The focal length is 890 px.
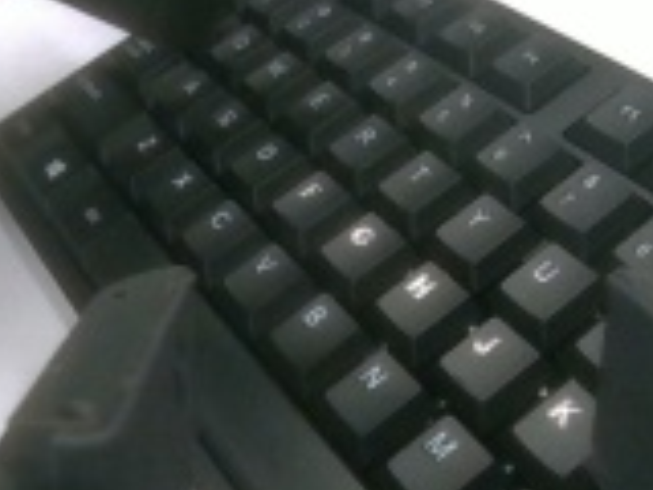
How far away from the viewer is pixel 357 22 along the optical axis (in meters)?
0.233

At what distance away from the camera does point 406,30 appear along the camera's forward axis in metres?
0.226

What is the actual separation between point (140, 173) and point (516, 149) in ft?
0.295

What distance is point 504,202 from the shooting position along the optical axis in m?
0.184

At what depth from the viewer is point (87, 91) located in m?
0.244

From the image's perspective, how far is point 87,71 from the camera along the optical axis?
252 mm

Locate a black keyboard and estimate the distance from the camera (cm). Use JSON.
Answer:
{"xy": [414, 193], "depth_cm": 18.6}

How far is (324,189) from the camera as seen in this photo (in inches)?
7.64

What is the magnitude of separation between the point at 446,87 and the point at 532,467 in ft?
0.320

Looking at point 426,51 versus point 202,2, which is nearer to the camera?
point 202,2

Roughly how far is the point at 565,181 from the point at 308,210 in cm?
5.4

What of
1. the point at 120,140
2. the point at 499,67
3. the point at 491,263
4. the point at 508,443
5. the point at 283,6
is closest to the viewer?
the point at 508,443

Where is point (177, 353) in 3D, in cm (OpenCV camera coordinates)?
(-1.5, 1.1, 9.1)

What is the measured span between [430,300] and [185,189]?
0.069 meters

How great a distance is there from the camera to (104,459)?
0.226 feet

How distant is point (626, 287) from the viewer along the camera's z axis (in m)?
0.093

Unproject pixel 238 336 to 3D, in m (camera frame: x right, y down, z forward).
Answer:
(-0.018, 0.019, 0.184)

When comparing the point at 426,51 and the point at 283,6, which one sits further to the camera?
the point at 283,6
